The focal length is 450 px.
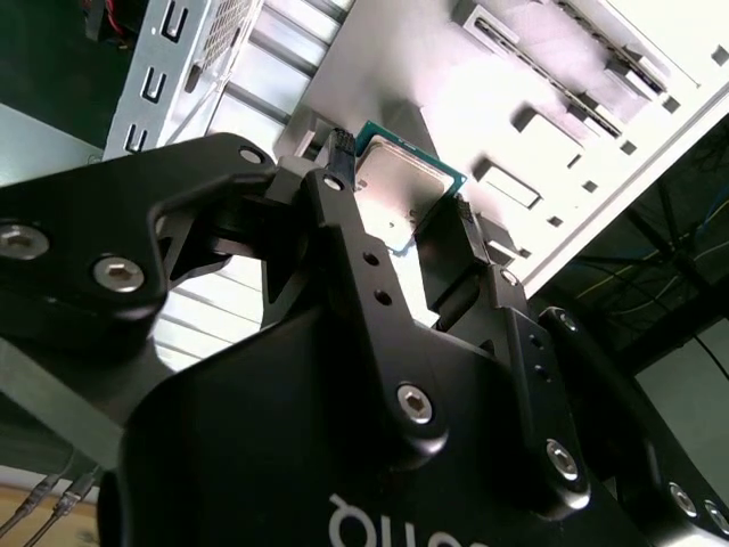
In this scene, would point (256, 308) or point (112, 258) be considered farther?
point (256, 308)

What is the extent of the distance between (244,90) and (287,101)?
3.1cm

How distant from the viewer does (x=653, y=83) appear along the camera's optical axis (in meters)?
0.30

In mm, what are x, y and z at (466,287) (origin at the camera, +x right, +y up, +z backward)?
(30, -5, -132)

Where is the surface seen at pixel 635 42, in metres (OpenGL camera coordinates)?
(0.187, 0.157, -0.305)

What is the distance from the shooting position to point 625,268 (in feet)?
4.82

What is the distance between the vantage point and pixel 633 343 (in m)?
1.63

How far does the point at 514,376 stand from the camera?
89 mm

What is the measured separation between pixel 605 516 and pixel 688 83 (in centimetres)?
36.6

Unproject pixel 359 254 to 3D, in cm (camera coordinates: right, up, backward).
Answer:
(-0.1, 0.3, -9.2)

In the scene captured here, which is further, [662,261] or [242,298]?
[662,261]

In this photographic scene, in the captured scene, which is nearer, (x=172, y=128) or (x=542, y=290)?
(x=172, y=128)

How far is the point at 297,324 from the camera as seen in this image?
80 mm

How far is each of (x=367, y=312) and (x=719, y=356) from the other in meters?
1.45

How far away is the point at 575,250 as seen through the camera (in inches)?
16.45

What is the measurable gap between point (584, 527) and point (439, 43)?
11.69 inches

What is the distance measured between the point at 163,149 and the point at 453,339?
73 mm

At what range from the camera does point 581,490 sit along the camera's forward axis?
0.233 feet

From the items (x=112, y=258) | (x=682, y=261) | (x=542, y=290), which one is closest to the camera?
(x=112, y=258)

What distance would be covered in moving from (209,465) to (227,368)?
0.049 feet

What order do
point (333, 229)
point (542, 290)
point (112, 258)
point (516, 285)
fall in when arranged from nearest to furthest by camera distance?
point (112, 258) < point (333, 229) < point (516, 285) < point (542, 290)

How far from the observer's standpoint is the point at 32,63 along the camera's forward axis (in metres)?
0.28

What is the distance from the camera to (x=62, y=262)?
0.203 feet
